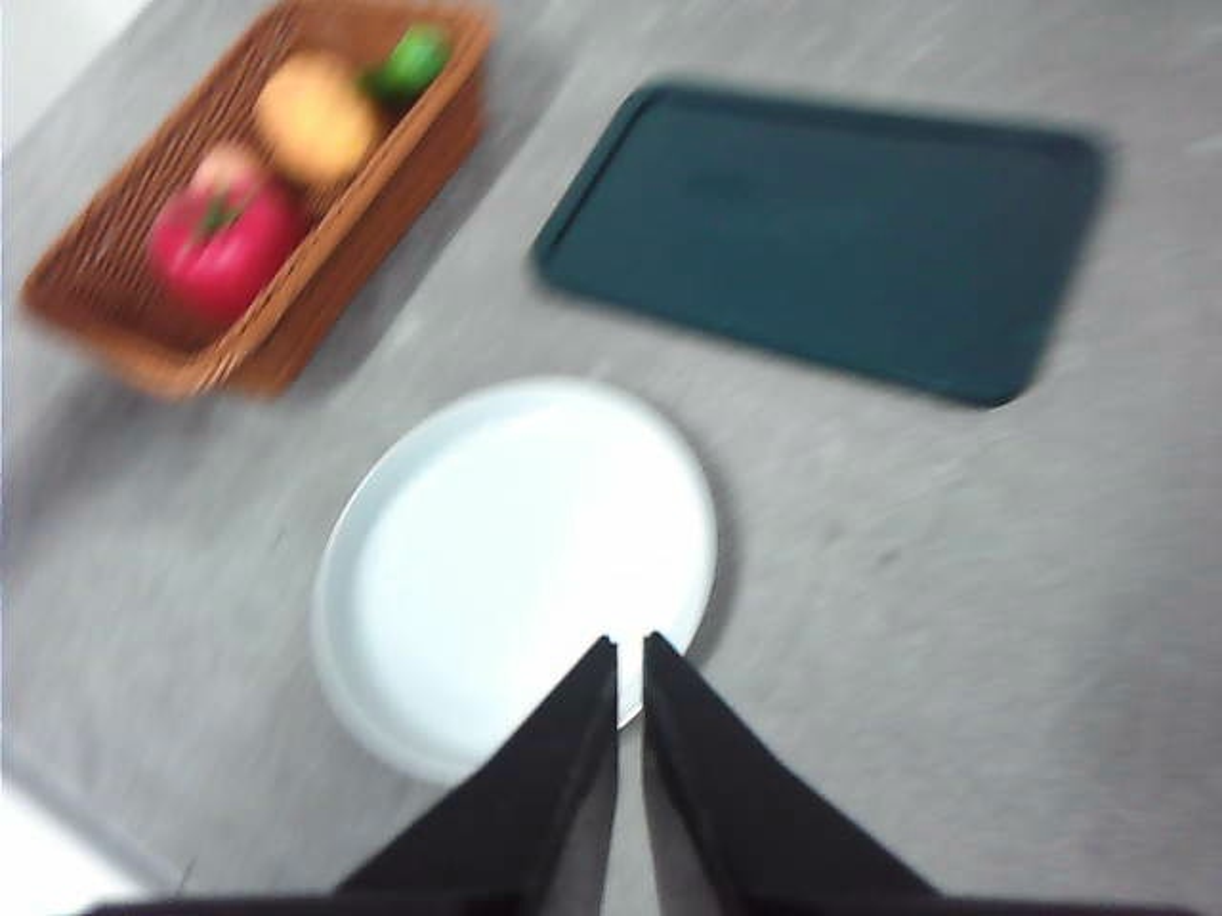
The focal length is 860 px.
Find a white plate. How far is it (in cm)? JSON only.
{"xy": [537, 523], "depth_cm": 40.4}
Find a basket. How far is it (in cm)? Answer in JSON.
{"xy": [90, 285], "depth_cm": 53.0}
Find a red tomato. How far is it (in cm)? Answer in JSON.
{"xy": [218, 243], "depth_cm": 48.1}
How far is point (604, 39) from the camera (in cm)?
56.4
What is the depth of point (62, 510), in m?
0.499
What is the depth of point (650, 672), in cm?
10.8
